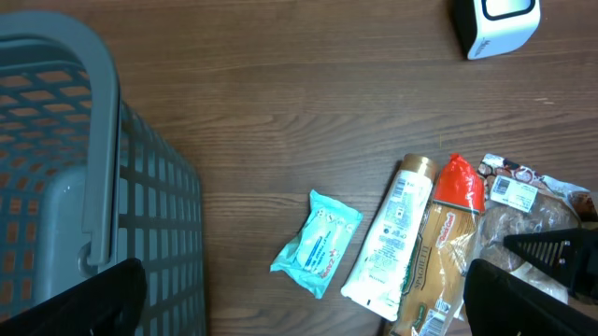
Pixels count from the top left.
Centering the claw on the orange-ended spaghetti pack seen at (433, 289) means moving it 160 millimeters to the right and 218 millimeters down.
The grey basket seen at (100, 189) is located 140 millimeters from the end effector's fingertips.
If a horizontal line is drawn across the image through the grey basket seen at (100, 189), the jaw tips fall below it.
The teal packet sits 317 millimeters from the gripper's fingertips.
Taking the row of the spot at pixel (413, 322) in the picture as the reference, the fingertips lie above it.
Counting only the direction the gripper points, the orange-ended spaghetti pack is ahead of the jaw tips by 191 millimeters.
